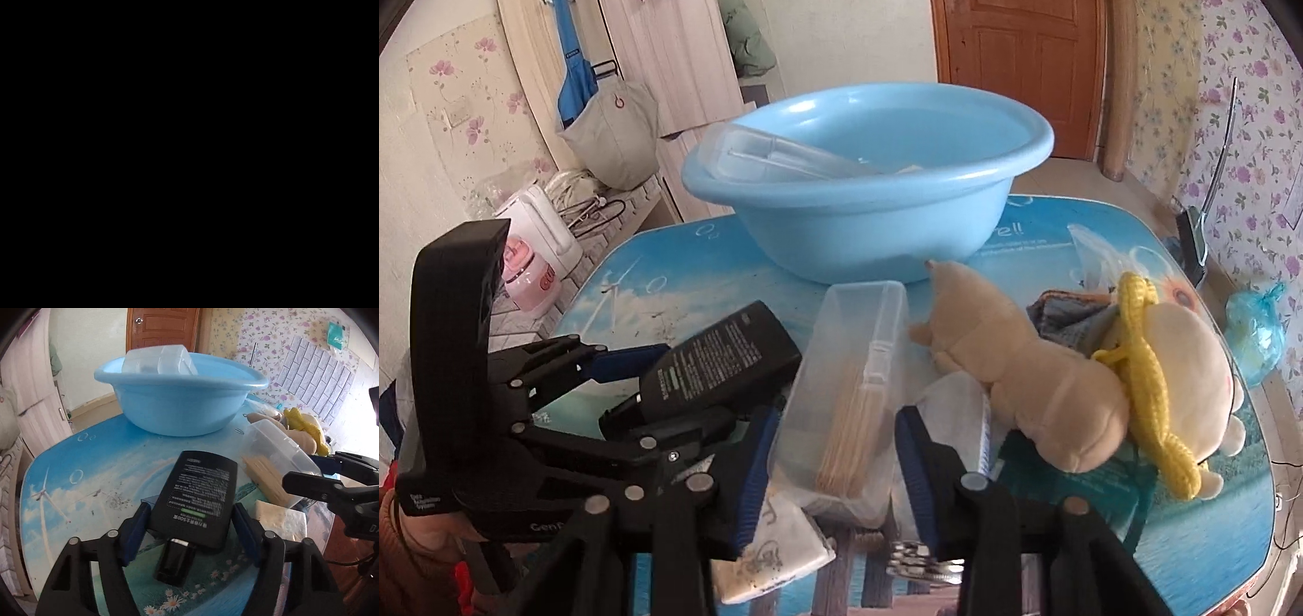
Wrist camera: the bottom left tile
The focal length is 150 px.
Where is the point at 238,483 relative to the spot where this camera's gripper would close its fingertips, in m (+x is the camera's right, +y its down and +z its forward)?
(0.053, -0.017, 0.023)

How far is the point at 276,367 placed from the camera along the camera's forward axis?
37.48 inches

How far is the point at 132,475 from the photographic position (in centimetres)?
14.7

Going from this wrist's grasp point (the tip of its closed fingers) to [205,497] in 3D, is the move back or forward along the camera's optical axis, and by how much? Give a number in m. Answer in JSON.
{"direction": "back", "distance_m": 0.020}

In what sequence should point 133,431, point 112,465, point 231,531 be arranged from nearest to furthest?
1. point 231,531
2. point 112,465
3. point 133,431

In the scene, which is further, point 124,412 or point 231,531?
point 124,412

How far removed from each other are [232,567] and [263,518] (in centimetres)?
4.8

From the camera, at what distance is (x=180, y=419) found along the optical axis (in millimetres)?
151

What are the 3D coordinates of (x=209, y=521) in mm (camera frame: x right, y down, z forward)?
(14, 39, 98)

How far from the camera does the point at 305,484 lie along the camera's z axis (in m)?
0.086

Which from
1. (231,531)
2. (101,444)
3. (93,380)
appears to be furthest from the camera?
(93,380)

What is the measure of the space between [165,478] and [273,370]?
1498 mm

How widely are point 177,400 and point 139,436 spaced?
3.47 inches

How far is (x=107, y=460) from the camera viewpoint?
0.156 meters

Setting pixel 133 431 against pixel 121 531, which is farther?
pixel 133 431

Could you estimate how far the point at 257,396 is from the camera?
1.283 meters

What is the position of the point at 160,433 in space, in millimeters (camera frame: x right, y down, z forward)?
(-38, -43, 177)

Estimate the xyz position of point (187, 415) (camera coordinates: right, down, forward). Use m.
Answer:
(-0.003, -0.053, 0.146)

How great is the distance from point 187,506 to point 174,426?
0.096 metres

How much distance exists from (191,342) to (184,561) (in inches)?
80.88

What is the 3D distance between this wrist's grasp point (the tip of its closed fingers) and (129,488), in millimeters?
62

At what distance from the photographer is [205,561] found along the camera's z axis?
3.89 inches

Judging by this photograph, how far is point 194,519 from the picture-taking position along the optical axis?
3.86 inches

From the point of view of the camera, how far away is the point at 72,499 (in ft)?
0.381

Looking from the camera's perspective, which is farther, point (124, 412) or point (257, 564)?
point (124, 412)

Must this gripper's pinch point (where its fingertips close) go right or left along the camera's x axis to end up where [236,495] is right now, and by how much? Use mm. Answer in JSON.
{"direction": "right", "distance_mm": 47}

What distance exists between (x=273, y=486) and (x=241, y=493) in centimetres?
3.6
